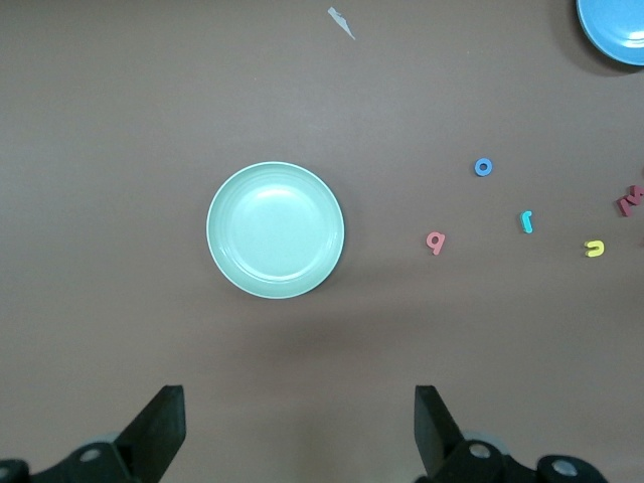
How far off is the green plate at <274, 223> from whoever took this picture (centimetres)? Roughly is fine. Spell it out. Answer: fifty-eight centimetres
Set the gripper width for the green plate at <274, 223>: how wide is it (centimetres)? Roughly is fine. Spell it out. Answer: twenty centimetres
